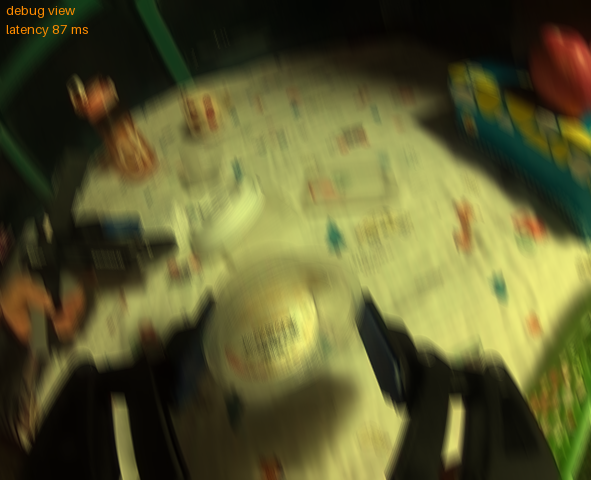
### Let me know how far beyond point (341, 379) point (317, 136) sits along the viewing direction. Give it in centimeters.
The camera's distance to point (317, 136) is greater than its distance to point (341, 379) by 18.3cm.

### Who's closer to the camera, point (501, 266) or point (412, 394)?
Between point (501, 266) and point (412, 394), the one that comes first in depth is point (412, 394).

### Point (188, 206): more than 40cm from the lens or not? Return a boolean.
false

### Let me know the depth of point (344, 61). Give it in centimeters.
Point (344, 61) appears at a camera distance of 50.7cm.

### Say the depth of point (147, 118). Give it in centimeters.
The photo places point (147, 118) at a depth of 54.9cm.

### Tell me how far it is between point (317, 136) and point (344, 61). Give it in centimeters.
The vector from point (317, 136) to point (344, 61) has a length of 33.8cm.

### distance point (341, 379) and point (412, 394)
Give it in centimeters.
A string stretched from point (341, 379) to point (412, 394) would measure 10.3cm.

